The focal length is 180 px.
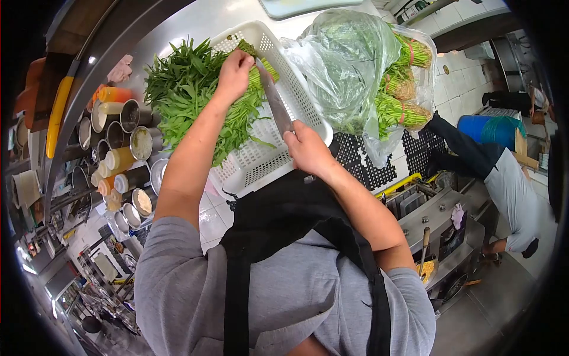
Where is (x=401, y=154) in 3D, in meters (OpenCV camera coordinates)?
(1.081, -0.193, 1.442)

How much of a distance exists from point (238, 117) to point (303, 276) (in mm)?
419

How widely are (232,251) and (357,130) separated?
39.6 centimetres

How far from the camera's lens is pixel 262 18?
0.45 meters

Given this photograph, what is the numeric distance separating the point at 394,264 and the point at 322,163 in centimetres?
25.0

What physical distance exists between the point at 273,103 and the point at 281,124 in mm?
60

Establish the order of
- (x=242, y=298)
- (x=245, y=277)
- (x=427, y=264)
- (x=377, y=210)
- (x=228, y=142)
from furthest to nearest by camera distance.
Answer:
(x=427, y=264) > (x=228, y=142) > (x=377, y=210) > (x=245, y=277) > (x=242, y=298)

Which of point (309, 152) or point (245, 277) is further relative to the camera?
point (309, 152)

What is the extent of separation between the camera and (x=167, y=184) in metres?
0.31

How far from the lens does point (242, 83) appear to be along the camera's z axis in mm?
359

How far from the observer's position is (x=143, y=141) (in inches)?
19.25

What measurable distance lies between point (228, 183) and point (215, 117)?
0.663 feet

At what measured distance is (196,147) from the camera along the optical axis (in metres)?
0.35

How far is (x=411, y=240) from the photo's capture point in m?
0.78

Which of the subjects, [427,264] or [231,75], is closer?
[231,75]

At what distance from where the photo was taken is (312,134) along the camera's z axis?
364 mm

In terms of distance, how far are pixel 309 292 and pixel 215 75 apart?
19.73 inches

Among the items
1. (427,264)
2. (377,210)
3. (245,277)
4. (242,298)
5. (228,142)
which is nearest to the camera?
(242,298)

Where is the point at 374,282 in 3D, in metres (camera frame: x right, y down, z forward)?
(0.127, 0.152, 0.203)

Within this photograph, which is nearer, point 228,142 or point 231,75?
point 231,75

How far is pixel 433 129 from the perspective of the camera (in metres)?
1.38

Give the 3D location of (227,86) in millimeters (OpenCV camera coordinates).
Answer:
(-126, -195, 353)

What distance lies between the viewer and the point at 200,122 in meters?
0.35
